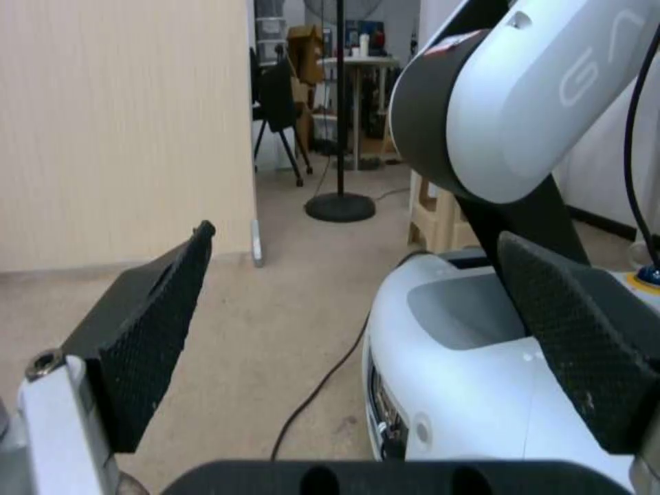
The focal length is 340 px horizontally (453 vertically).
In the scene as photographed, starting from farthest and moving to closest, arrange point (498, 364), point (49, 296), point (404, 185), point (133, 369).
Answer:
point (404, 185) > point (49, 296) > point (498, 364) > point (133, 369)

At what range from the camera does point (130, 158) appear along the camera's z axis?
3.804 ft

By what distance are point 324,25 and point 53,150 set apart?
3.42m

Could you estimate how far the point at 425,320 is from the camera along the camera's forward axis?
1.669ft

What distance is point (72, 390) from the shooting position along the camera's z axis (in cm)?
6.5

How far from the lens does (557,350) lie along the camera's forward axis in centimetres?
9.5

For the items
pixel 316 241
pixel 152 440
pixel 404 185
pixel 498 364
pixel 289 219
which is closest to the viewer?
pixel 498 364

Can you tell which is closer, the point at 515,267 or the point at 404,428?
the point at 515,267

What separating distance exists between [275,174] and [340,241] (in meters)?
1.23

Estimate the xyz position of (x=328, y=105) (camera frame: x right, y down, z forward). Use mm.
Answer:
(-33, -1172, 3711)

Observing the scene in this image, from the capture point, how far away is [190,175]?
121.6 cm

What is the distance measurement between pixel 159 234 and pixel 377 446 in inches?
40.84

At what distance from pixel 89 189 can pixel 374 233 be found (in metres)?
1.11

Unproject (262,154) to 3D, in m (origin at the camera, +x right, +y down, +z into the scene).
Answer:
(-0.538, -0.545, 2.639)

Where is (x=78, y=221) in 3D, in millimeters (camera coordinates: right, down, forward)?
(-889, -66, 1162)

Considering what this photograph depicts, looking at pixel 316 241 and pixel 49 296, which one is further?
pixel 316 241

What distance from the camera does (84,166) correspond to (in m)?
1.13

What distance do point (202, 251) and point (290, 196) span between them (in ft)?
6.28

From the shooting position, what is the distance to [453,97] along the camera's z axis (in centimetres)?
34.6

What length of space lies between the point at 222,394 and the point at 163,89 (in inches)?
33.19

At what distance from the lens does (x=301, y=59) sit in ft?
12.92

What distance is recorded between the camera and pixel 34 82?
1.05m

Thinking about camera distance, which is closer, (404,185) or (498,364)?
(498,364)
